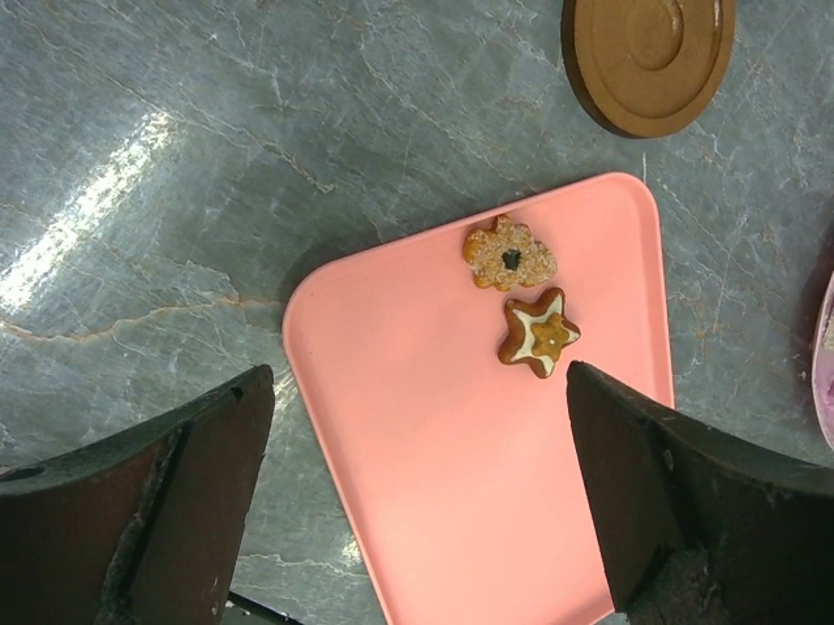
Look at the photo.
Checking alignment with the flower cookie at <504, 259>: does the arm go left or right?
right
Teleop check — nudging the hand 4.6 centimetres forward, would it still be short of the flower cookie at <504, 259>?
yes
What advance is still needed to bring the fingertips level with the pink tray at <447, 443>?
5.0 centimetres
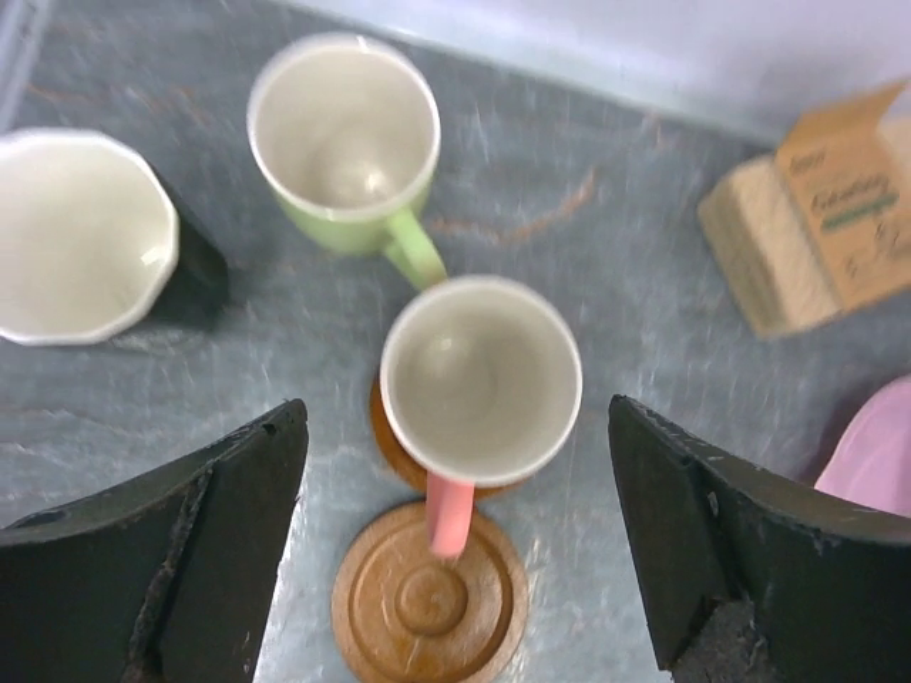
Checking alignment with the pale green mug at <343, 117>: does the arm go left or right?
left
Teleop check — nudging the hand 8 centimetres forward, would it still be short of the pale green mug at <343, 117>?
yes
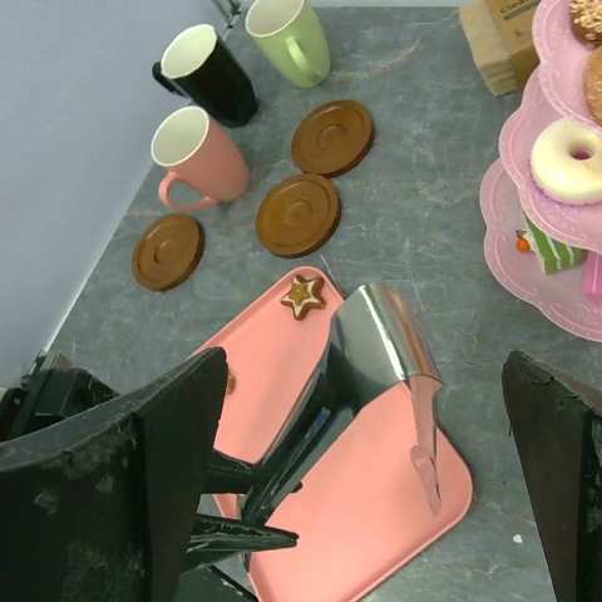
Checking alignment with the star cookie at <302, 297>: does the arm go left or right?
left
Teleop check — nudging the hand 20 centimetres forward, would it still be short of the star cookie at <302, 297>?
yes
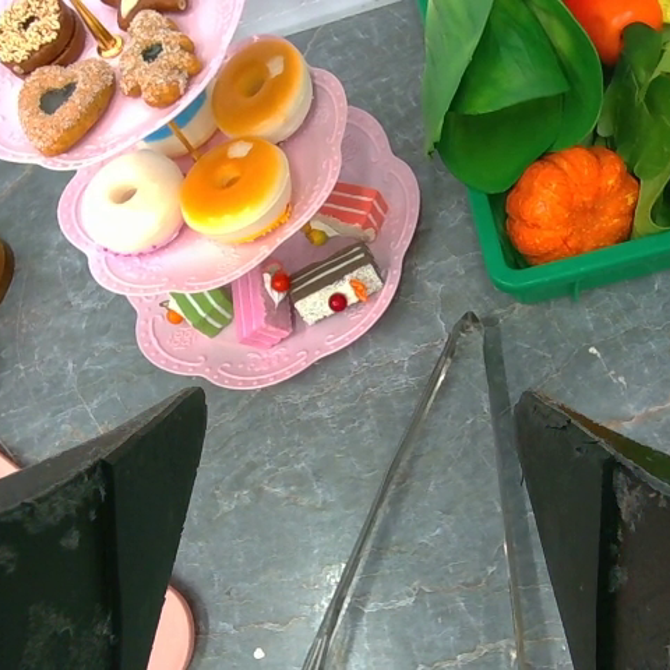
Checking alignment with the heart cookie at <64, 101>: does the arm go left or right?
left
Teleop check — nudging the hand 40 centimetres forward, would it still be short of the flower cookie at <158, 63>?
no
